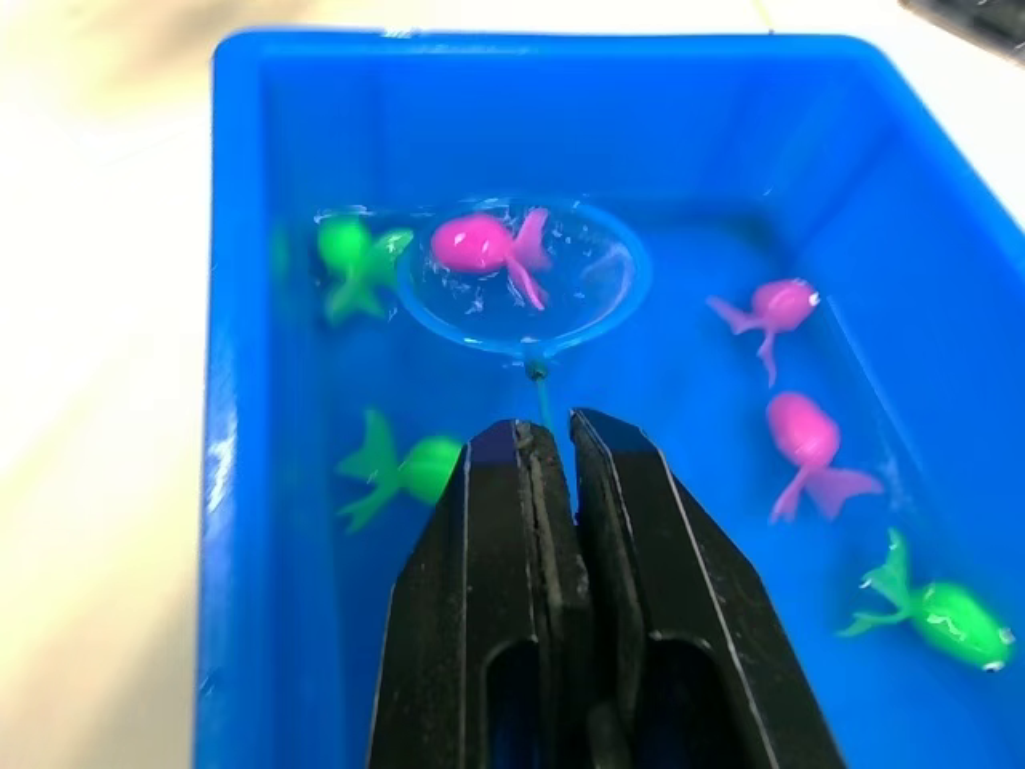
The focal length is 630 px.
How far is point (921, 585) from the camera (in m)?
0.166
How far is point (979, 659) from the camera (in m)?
0.152
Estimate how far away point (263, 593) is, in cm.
9.4
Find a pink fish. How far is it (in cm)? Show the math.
Position in the image: (474, 244)
Edge pixels: (442, 265), (547, 258)
Apparent size = √((547 − 442)² + (265 − 258)²) = 105 px
Real size ≈ 3.2 cm
Depth = focal length × real size / apparent size = 630 × 3.2 / 105 = 19.2 cm
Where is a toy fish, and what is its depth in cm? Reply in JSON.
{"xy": [357, 260], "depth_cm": 18.4}
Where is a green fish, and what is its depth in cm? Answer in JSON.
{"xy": [952, 620], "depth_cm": 15.4}
